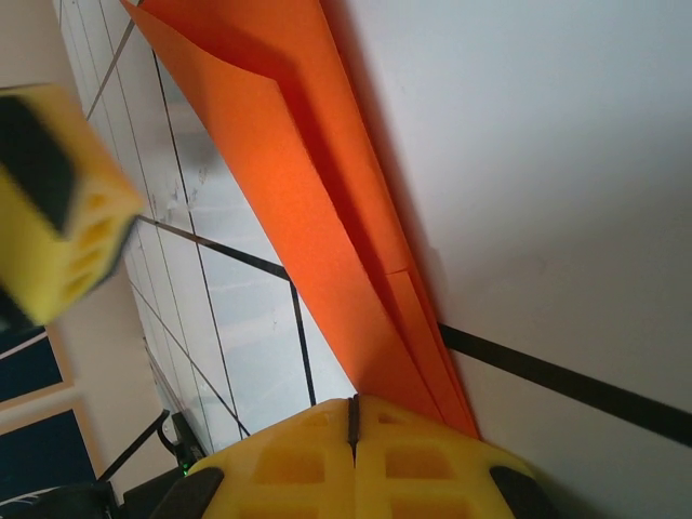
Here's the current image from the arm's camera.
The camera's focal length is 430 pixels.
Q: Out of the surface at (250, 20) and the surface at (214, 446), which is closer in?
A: The surface at (250, 20).
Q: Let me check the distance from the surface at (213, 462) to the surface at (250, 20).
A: roughly 80 mm
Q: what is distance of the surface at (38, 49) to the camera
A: Estimated at 499 mm.
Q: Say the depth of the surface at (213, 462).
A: I'd estimate 67 mm.
